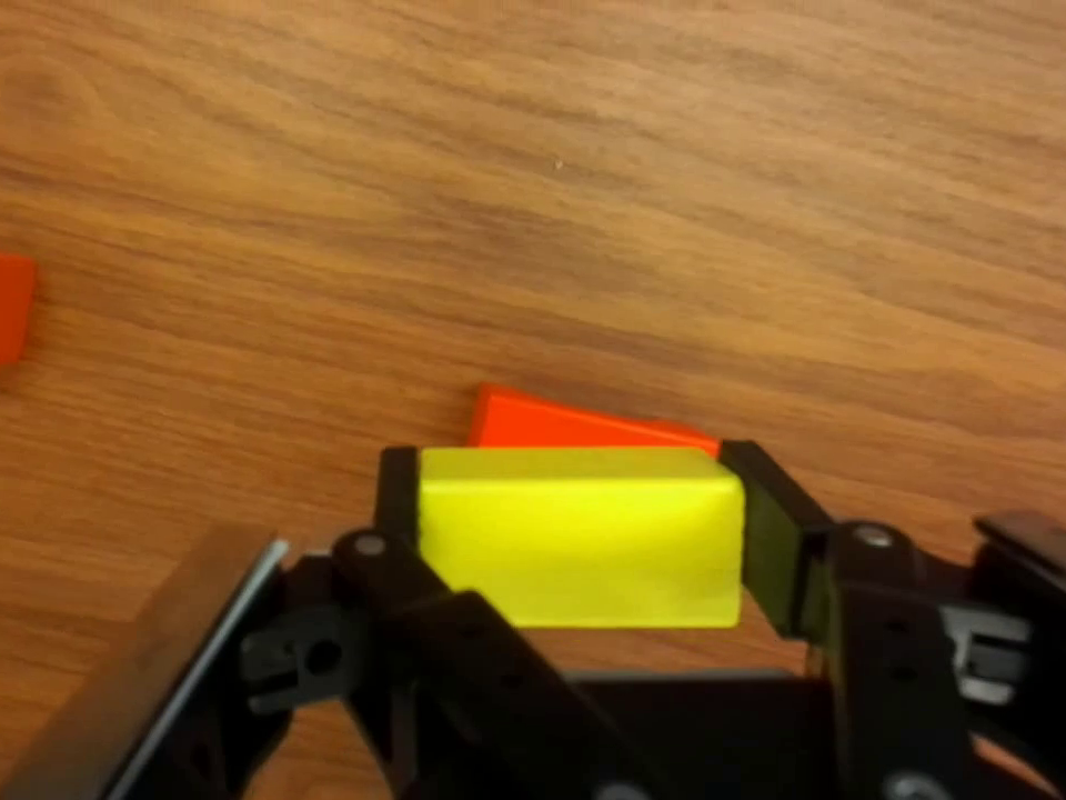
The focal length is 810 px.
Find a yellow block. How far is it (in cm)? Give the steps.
Pixel: (584, 531)
Endpoints: (581, 449), (581, 626)
Span in pixels = 626 - 449 = 177 px
Actual span ~ 3.3 cm
Distance from the camera = focal length * actual span / span in pixels = 810 * 3.3 / 177 = 15.1 cm
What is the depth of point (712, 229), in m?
0.23
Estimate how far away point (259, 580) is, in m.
0.11
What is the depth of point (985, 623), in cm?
11.0
